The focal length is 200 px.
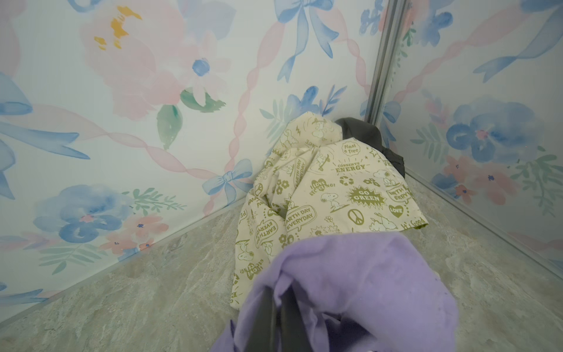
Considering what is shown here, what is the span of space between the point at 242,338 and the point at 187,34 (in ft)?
1.341

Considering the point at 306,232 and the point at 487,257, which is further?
the point at 487,257

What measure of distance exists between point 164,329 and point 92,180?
307 millimetres

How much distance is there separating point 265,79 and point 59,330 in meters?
0.660

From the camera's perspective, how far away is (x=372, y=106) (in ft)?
2.095

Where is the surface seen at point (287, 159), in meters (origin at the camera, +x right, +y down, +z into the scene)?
(0.027, -0.051, 0.491)

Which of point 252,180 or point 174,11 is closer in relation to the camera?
point 174,11

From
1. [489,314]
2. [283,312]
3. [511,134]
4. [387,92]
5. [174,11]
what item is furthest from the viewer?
[387,92]

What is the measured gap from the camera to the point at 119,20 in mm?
289

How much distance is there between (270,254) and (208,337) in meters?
0.183

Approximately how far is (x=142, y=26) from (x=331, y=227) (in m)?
0.431

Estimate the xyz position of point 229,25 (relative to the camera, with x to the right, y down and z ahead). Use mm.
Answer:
(-85, -262, 355)

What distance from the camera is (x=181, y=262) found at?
1.556 ft

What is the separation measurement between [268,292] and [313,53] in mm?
503

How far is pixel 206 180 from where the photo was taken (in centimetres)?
51.3

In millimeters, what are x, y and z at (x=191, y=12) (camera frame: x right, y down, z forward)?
(-139, -256, 322)

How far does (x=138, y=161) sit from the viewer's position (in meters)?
0.408

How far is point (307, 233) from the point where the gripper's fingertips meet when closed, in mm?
274

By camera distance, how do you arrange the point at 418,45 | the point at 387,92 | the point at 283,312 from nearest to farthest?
the point at 283,312 → the point at 418,45 → the point at 387,92

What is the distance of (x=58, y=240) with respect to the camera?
415mm

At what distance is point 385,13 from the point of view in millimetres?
488

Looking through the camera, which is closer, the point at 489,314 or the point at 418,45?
the point at 489,314

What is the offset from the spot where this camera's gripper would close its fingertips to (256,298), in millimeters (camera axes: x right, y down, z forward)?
(-10, 4, 6)

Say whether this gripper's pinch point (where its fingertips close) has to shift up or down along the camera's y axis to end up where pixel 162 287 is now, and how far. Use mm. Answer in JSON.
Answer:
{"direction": "down", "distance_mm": 172}

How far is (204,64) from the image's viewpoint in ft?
1.214

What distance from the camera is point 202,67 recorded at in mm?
372

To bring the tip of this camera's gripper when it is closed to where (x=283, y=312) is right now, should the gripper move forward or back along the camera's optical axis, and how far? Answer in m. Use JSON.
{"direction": "back", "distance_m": 0.021}
